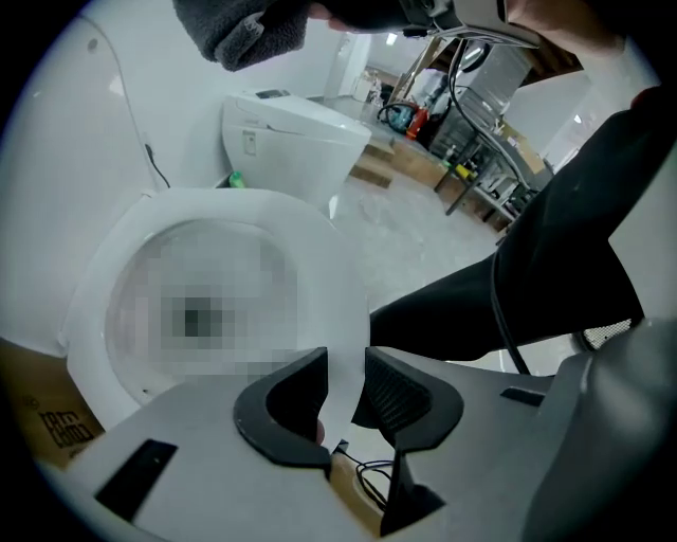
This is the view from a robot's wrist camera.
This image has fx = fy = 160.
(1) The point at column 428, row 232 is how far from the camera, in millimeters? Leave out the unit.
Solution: 1105
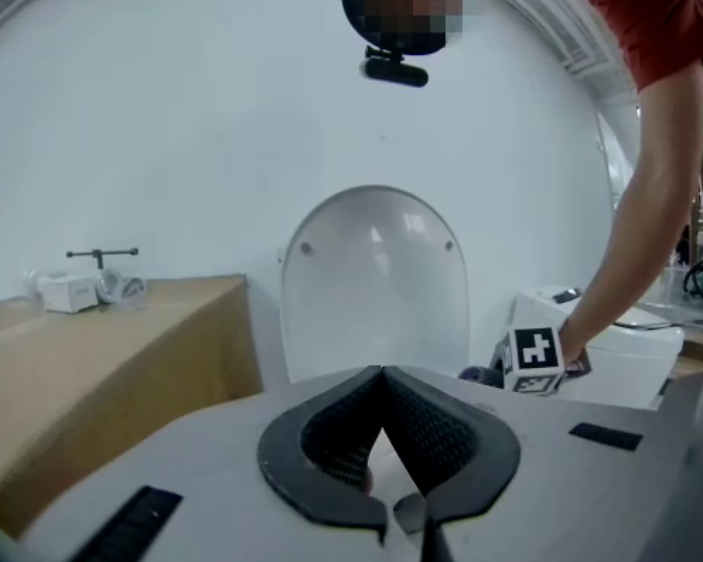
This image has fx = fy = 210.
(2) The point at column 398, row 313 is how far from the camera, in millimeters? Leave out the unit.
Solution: 389
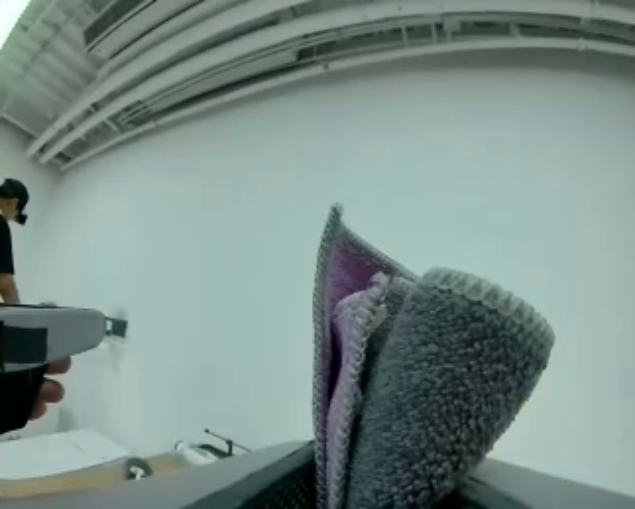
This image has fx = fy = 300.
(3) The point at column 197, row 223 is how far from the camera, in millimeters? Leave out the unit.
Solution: 1575
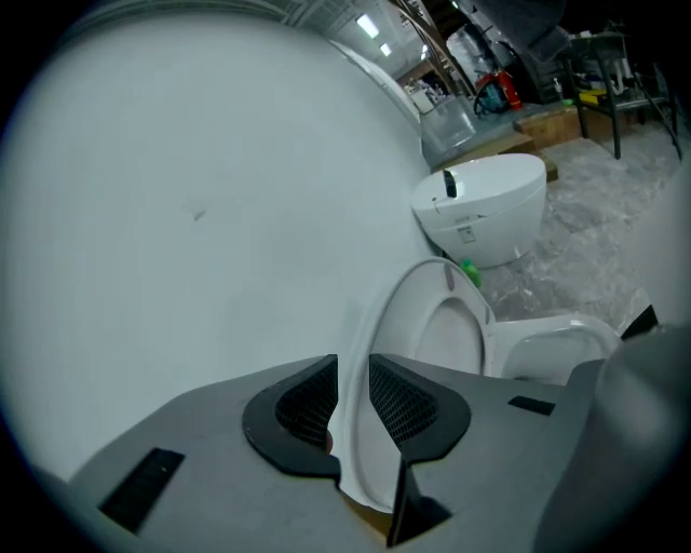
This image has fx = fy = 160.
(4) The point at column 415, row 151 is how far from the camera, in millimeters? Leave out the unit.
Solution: 1266
